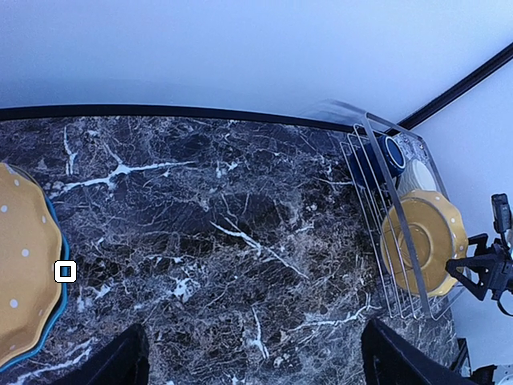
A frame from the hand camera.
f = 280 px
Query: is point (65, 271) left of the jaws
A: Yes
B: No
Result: A
